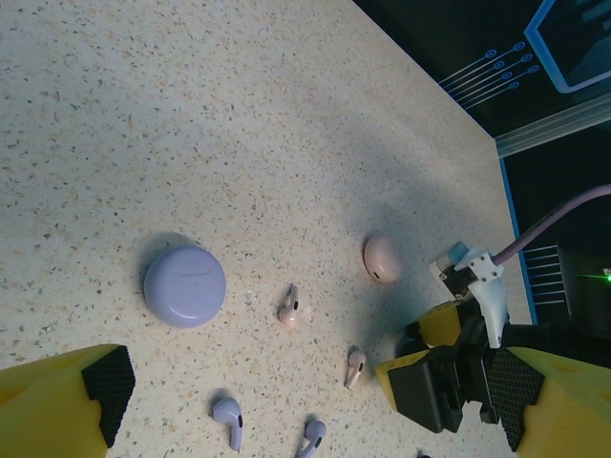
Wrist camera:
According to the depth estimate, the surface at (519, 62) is 25.4 inches from the camera.
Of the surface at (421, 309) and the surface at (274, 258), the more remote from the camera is the surface at (421, 309).
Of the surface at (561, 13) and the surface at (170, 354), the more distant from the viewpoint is the surface at (561, 13).
